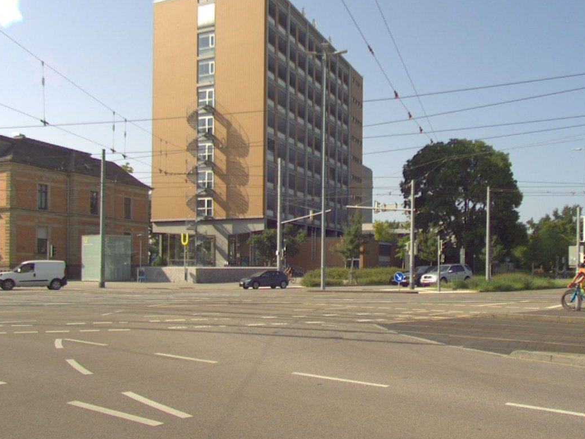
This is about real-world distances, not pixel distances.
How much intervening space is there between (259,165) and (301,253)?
12497mm

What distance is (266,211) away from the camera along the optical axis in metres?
74.4

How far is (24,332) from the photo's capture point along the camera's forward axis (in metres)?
12.9

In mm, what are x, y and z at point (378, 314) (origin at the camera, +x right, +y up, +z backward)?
(2936, -3161, -19332)

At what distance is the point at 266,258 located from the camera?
2771 inches

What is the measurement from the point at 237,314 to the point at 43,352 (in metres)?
9.39

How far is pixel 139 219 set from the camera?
6908 centimetres

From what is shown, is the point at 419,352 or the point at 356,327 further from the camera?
the point at 356,327

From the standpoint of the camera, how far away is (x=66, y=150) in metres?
62.7

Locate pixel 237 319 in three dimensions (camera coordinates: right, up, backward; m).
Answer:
(-1.66, -2.91, -16.74)

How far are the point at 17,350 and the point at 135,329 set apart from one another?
4332 mm

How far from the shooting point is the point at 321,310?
20849 millimetres

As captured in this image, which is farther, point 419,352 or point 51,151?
point 51,151

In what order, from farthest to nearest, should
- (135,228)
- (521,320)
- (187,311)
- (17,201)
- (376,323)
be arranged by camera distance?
1. (135,228)
2. (17,201)
3. (187,311)
4. (521,320)
5. (376,323)

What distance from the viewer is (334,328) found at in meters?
14.3

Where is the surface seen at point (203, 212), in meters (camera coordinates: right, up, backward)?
(-11.63, 0.81, -74.07)

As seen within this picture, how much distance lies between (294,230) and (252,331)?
59.5m

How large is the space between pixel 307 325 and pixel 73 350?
6.74 m

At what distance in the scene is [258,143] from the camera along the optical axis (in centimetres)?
7386

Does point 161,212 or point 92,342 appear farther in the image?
point 161,212

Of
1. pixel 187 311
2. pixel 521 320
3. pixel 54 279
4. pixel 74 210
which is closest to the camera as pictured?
pixel 521 320

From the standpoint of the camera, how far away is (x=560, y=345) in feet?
37.8

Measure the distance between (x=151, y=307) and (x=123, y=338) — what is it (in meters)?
9.44
